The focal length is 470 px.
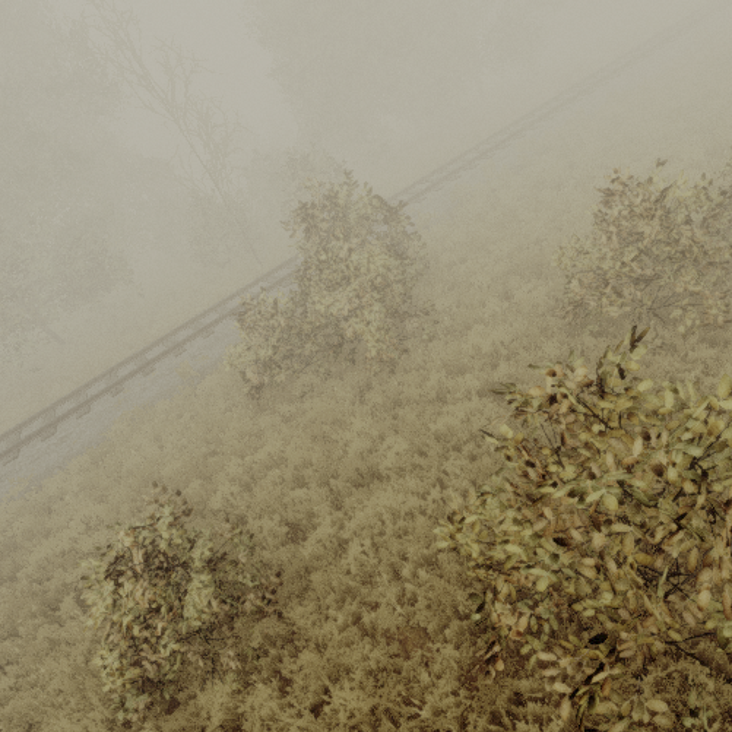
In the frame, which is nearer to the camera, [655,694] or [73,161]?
[655,694]

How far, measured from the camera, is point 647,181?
22.5 feet

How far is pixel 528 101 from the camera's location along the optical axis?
88.4ft

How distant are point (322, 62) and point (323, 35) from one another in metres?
1.59

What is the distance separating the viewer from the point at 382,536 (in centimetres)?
662

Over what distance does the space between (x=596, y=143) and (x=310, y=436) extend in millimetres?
15271

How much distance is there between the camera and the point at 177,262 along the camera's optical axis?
28907 mm

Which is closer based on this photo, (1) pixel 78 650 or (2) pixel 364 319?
(1) pixel 78 650

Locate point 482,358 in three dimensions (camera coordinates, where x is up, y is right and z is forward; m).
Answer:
(0.11, 2.25, 8.82)

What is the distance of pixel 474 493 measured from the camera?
12.9ft

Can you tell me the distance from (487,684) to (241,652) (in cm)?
322

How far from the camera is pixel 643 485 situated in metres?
2.65

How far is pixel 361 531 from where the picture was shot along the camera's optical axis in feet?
22.1

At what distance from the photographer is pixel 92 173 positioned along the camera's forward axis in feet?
85.9

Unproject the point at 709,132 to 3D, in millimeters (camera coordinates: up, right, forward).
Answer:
(6957, 10336, 14000)

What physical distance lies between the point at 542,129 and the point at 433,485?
1886cm

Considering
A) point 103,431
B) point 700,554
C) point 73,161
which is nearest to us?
point 700,554

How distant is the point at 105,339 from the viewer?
2135cm

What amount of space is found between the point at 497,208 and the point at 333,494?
1083cm

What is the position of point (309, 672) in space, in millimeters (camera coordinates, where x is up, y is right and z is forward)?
(-3427, -627, 4994)

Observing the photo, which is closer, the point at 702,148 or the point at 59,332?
the point at 702,148

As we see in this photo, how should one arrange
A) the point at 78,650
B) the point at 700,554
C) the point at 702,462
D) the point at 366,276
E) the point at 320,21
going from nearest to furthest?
1. the point at 702,462
2. the point at 700,554
3. the point at 78,650
4. the point at 366,276
5. the point at 320,21

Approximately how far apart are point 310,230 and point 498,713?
31.0 feet
